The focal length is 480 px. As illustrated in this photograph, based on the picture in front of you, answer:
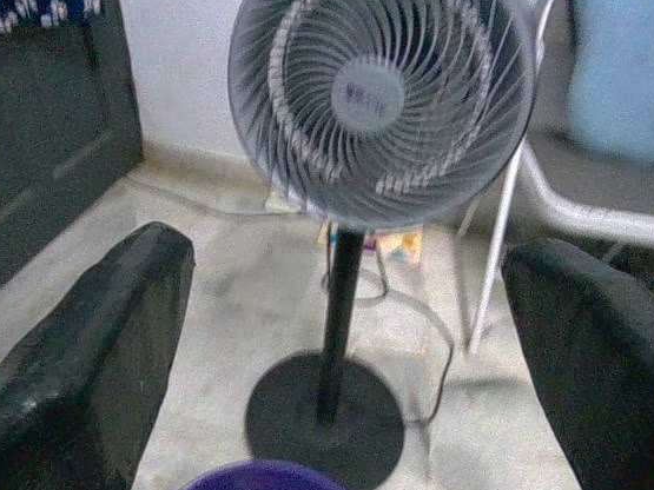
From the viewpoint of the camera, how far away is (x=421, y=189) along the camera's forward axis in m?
0.420

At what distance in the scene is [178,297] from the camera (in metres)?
0.090

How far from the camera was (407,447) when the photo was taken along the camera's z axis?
2.744 ft

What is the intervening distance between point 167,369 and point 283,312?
0.968m

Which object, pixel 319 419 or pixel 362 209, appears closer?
pixel 362 209

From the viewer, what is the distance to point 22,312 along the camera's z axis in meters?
0.984

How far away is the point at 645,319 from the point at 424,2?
13.44 inches

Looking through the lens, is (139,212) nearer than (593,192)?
No

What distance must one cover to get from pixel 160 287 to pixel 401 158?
0.354m

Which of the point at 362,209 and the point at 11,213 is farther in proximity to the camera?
the point at 11,213

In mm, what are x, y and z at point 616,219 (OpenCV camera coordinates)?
(464, -41, 777)

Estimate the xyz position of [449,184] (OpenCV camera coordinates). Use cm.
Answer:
(10.5, -5.2, 41.0)

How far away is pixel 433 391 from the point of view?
3.024ft

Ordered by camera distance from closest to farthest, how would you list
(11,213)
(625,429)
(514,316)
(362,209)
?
(625,429), (514,316), (362,209), (11,213)

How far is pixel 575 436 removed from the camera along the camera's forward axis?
80 mm

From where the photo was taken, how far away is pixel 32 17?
34.79 inches

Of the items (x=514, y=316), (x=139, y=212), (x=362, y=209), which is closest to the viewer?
(x=514, y=316)

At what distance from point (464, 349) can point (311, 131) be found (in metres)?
0.725

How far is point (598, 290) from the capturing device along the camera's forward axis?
7.5cm

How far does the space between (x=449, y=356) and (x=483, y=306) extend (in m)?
0.123

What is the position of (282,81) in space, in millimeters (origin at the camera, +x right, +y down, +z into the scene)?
(-38, -139, 401)

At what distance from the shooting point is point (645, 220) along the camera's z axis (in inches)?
30.53
